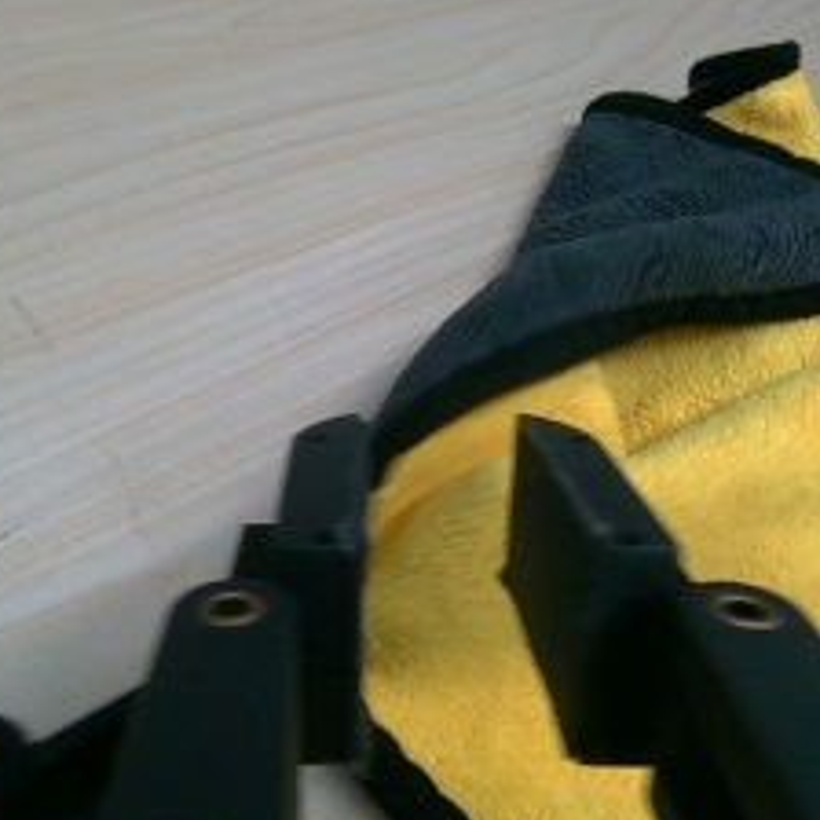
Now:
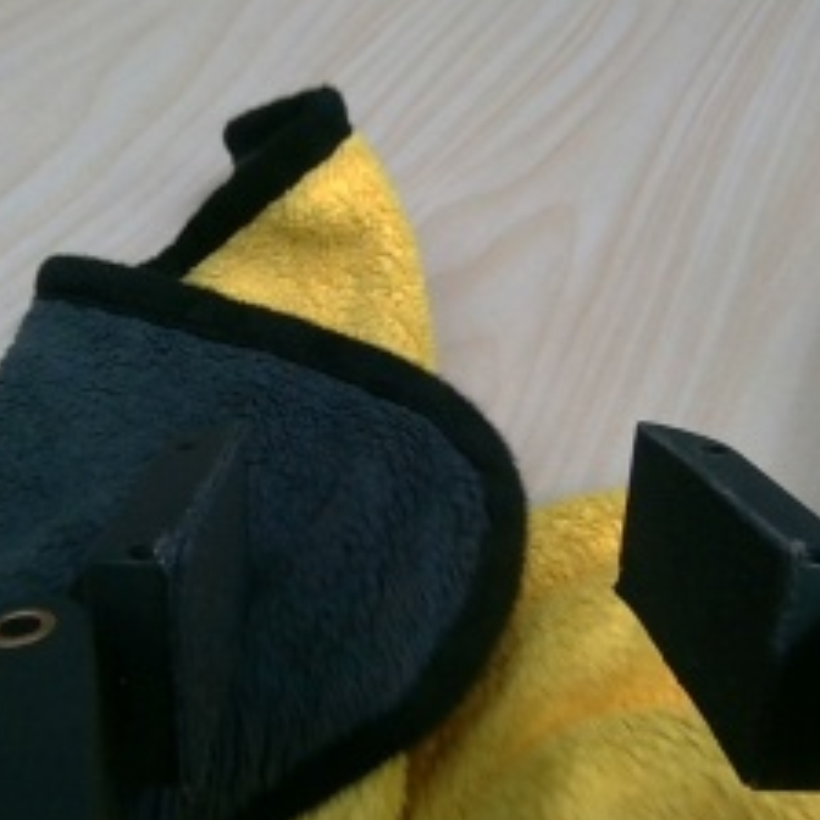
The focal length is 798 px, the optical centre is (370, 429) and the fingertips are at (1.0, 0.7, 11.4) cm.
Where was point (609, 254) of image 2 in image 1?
out of view
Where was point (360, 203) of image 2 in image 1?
[798, 105]
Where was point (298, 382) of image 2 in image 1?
[769, 167]
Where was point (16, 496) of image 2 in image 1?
[598, 187]
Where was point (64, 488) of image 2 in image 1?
[628, 187]
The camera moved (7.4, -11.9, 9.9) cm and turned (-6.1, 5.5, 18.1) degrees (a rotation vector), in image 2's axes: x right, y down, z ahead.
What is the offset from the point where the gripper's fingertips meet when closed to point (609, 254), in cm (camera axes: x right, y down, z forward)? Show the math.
Match in image 1: out of view, so can't triangulate
Estimated depth ≈ 21.5 cm
Right of the camera = (x - centre x) * depth / focal length = (609 - 370) * 21.5 / 798 = 6.4 cm
Down from the camera = (y - centre y) * depth / focal length = (254 - 429) * 21.5 / 798 = -4.7 cm
From the fingertips = (right, down, depth) - fingertips = (6.4, -4.7, 21.5) - (1.0, 0.7, 11.4) = (5.4, -5.4, 10.1) cm
Is that point where the fingertips would close? no
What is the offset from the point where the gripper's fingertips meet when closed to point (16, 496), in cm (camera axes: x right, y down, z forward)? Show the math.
Match in image 1: (598, 187)
Lens distortion: small
With the camera's turn undone = (598, 187) rotated by (6.1, -5.5, -18.1) degrees = (425, 48)
Parallax in y = 48 - 496 = -448 px
Pixels from centre = 48 - 429 = -381 px
Depth = (focal length * move down - pixels from centre * move ahead) / parallax = (798 * (-11.9) - (-381) * 9.9) / (-448) = (-9496.2 - (-3771.9)) / (-448) = -5724.3 / (-448) = 12.8 cm
Right of the camera = (x - centre x) * depth / focal length = (16 - 370) * 12.8 / 798 = -5.7 cm
Down from the camera = (y - centre y) * depth / focal length = (496 - 429) * 12.8 / 798 = 1.1 cm
From the fingertips = (right, down, depth) - fingertips = (-5.7, 1.1, 12.8) - (1.0, 0.7, 11.4) = (-6.7, 0.4, 1.4) cm
Is that point where the fingertips would close? no
